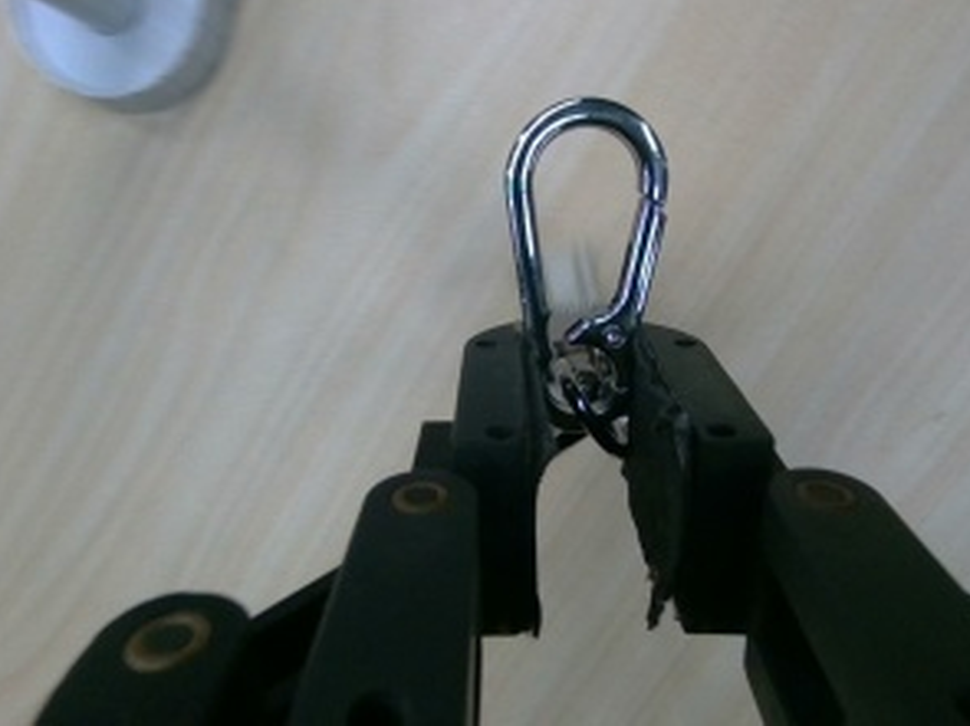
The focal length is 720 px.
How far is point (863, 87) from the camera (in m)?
0.207
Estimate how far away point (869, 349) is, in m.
0.213
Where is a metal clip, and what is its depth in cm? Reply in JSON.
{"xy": [593, 385], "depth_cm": 11.6}
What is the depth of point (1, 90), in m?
0.224
